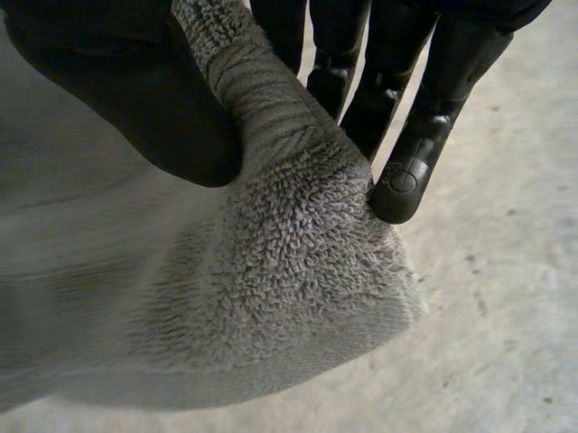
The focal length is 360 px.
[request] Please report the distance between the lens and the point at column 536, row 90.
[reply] ~28.9 in
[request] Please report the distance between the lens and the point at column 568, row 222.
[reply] ~25.8 in
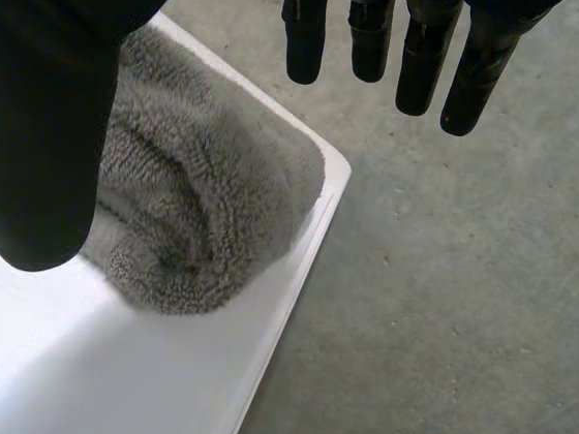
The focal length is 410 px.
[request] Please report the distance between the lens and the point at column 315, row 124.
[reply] ~24.0 in
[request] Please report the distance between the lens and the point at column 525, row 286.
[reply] ~24.2 in
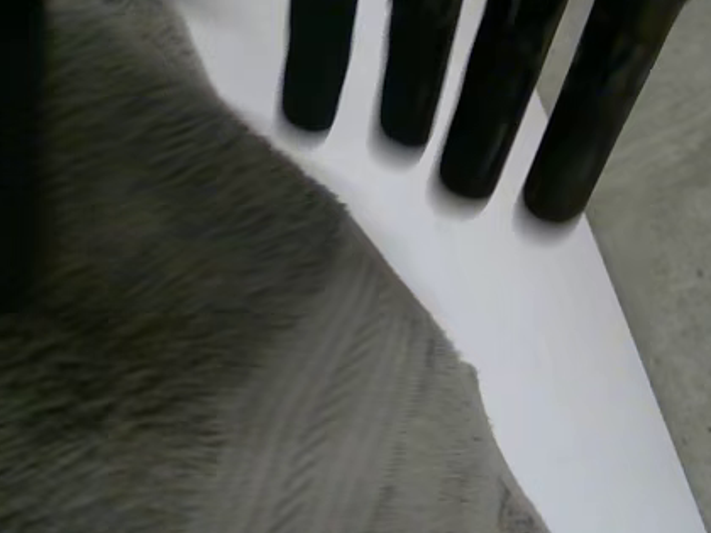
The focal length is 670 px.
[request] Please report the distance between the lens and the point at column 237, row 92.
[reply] ~8.0 in
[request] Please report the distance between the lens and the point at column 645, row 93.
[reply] ~20.3 in
